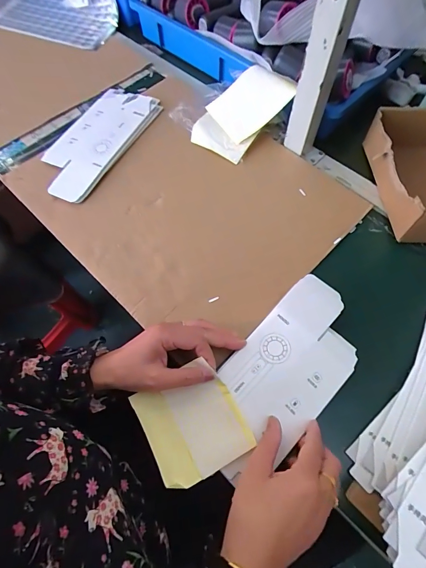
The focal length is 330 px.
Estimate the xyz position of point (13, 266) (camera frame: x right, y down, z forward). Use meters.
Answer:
(-0.511, -0.046, 0.837)

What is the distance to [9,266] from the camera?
833 millimetres

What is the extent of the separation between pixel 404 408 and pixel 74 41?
3.371 ft

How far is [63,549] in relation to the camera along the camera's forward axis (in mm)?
226

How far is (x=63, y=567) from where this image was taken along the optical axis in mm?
219

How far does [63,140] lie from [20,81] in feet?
1.184

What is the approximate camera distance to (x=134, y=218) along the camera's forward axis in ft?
1.785

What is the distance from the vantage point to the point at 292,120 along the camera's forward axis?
0.565m

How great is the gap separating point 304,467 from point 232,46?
71.8 cm

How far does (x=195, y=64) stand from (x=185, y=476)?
2.721 feet

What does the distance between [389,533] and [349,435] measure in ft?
0.362

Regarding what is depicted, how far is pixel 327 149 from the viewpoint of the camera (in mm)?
625

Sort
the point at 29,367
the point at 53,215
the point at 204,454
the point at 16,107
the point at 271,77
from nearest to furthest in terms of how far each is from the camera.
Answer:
the point at 204,454 → the point at 29,367 → the point at 53,215 → the point at 271,77 → the point at 16,107

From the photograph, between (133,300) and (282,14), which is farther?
(282,14)

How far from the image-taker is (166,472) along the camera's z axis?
1.133 ft

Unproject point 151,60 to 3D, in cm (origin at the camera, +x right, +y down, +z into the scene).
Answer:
(-14.3, -52.1, 76.2)

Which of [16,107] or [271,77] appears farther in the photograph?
[16,107]

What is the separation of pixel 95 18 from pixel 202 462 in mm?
1019

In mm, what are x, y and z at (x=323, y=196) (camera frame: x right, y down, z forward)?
(188, -149, 559)

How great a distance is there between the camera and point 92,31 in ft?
2.642

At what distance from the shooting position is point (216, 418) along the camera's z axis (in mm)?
375

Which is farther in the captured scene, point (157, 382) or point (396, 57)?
point (396, 57)

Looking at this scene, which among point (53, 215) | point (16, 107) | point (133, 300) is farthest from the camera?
point (16, 107)
